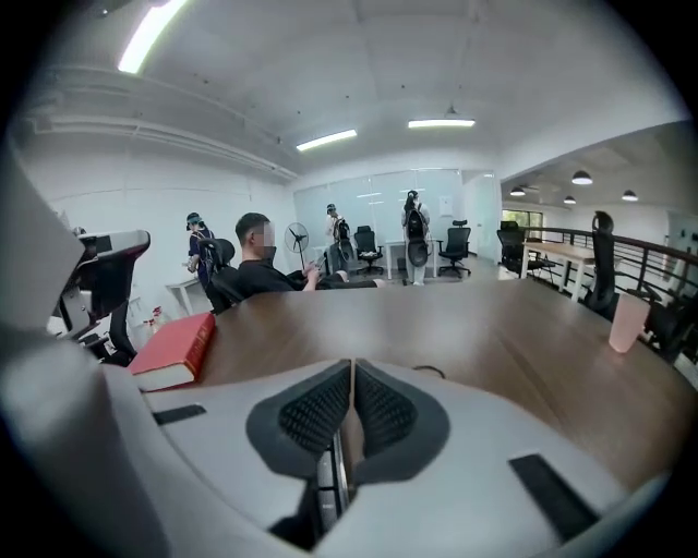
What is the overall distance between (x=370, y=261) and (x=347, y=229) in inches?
38.69

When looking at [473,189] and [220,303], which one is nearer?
[220,303]

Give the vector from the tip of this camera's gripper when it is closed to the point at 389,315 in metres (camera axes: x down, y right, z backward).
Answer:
(0.037, 0.098, -0.291)

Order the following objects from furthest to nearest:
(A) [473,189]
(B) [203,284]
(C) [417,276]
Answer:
1. (A) [473,189]
2. (C) [417,276]
3. (B) [203,284]

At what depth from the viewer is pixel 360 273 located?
3.857 metres

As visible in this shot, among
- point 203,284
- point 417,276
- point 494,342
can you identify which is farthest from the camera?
point 417,276

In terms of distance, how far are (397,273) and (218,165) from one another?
4.414m

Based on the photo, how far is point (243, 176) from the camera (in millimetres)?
2894

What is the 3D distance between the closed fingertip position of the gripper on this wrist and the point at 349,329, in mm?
262

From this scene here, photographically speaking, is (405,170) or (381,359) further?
(405,170)

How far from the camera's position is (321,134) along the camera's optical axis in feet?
10.807

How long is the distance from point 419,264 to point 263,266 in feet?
7.403

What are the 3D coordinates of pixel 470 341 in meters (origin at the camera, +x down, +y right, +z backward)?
(0.118, 0.222, -0.263)

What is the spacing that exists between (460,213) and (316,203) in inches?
144.14

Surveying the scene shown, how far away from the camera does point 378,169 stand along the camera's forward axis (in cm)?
354.9

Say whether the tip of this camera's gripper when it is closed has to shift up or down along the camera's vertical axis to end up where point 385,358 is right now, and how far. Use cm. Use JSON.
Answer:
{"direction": "down", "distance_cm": 8.3}

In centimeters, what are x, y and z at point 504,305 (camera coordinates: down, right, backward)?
(7.0, 39.9, -34.2)

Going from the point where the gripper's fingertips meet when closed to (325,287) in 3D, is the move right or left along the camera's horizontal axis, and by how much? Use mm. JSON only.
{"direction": "left", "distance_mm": 191}

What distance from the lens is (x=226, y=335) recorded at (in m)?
0.371

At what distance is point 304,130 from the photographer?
9.952 feet

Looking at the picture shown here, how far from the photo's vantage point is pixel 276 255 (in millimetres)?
3933

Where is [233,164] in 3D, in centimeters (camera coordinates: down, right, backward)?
(-245.1, -252.9, -261.7)

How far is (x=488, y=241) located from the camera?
3527mm

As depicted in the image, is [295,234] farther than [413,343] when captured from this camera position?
Yes

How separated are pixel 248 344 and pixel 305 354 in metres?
0.158

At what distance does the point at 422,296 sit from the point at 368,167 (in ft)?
13.816

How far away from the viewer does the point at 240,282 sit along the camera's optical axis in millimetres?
721
